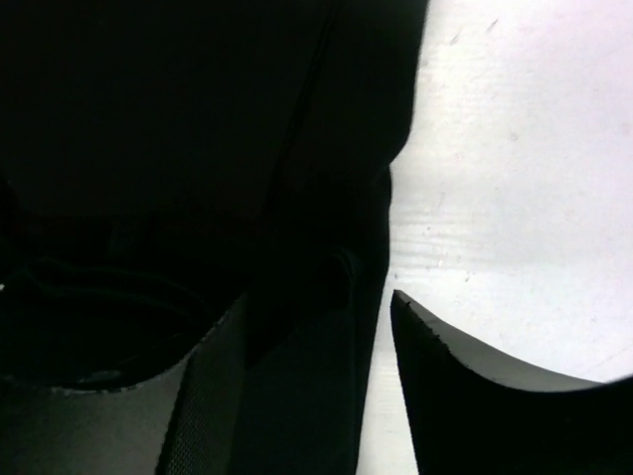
**How far does the camera sit from the point at (436, 96)?**
0.159 m

**closer one? the single black t-shirt at (196, 116) / the point at (107, 386)**
the point at (107, 386)

**Tell me the distance from the viewpoint to the point at (212, 162).**
0.155 m

